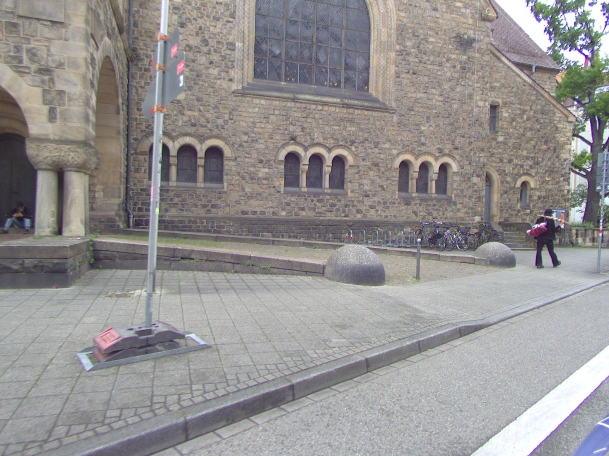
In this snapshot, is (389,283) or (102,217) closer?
(389,283)

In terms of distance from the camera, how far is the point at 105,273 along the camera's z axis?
25.2 feet

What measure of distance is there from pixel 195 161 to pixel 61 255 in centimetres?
990

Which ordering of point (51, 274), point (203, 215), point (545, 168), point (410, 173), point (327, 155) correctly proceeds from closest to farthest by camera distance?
point (51, 274) < point (203, 215) < point (327, 155) < point (410, 173) < point (545, 168)

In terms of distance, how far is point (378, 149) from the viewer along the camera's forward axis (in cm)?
1778

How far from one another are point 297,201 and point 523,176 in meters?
12.7

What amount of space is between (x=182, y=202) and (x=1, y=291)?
955 centimetres

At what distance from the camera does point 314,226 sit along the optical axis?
16828mm

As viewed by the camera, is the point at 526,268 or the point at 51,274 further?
the point at 526,268

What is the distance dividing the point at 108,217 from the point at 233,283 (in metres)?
7.54

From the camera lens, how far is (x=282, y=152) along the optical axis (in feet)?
53.7

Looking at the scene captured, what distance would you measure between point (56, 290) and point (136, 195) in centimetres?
921

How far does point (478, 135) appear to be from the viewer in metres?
19.4

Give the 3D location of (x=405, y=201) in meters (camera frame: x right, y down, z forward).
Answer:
(4.47, -1.14, 18.27)

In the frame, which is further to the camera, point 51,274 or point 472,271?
point 472,271

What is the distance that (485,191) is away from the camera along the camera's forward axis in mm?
19669

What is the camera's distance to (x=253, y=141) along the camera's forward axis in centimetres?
1604

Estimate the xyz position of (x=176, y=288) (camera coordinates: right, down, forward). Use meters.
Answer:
(-2.14, 0.98, 6.71)

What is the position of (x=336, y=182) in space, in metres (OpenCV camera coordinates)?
(1.36, -1.92, 17.67)

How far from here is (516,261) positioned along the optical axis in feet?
43.1

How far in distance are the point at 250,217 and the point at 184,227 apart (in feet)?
8.29

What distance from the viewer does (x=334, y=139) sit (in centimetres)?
1711

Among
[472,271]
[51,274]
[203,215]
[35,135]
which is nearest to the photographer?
[51,274]
